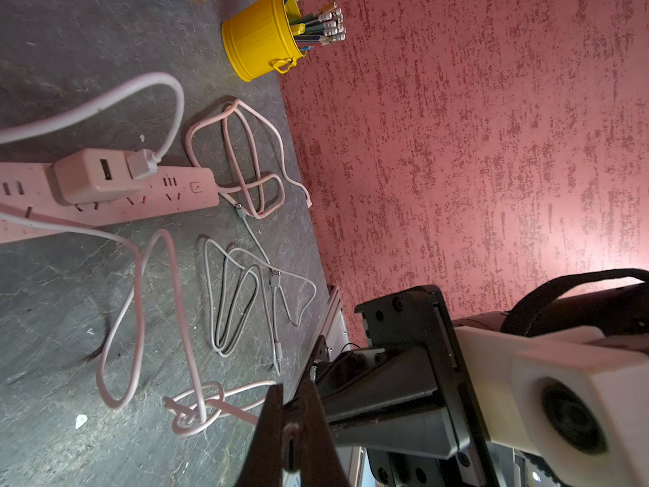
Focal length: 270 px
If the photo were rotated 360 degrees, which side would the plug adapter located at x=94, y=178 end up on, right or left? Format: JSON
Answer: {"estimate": "left"}
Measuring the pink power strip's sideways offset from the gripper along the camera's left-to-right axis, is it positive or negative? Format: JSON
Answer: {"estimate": "negative"}
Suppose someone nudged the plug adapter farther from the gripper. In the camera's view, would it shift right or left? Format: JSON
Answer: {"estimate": "left"}
